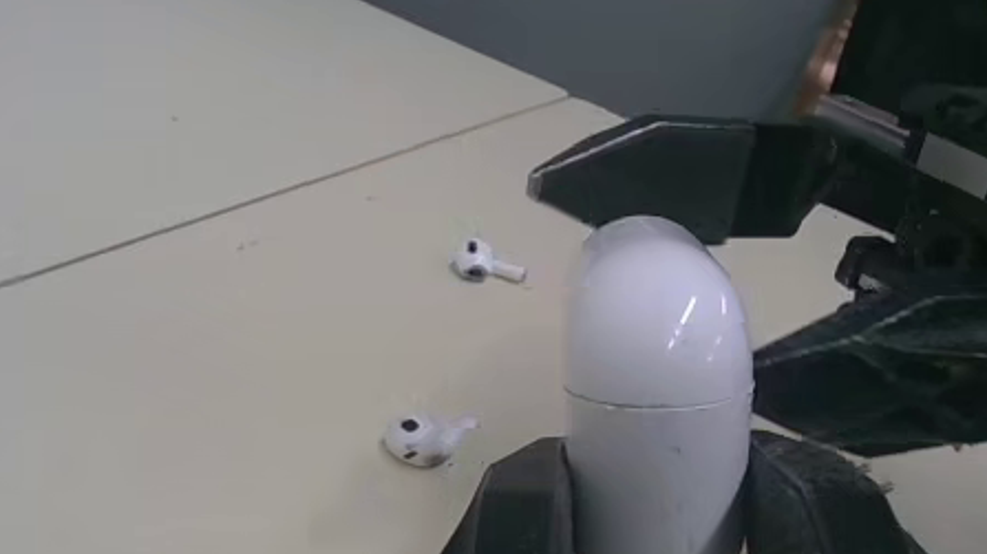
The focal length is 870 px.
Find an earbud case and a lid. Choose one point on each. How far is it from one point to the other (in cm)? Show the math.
Earbud case: pixel (652, 442), depth ≈ 8.3 cm
Lid: pixel (652, 303), depth ≈ 8.5 cm
Difference in the image plane ≈ 1.3 cm
Depth difference = 8.5 − 8.3 = 0.2 cm
Distance = √(difference in the image plane² + depth difference²) = √(1.3² + 0.2²) = 1.3 cm
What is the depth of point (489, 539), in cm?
7.2
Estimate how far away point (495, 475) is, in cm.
8.3
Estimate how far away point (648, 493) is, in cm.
8.4
